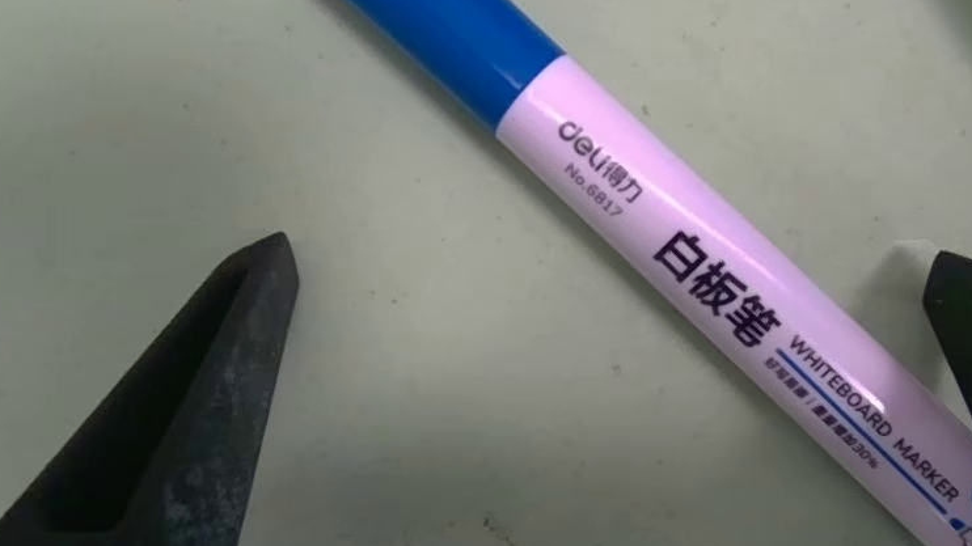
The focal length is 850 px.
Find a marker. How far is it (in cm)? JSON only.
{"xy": [671, 225], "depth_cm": 11.4}
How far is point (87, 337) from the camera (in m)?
0.127
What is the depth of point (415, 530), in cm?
12.7
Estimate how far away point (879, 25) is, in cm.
13.2
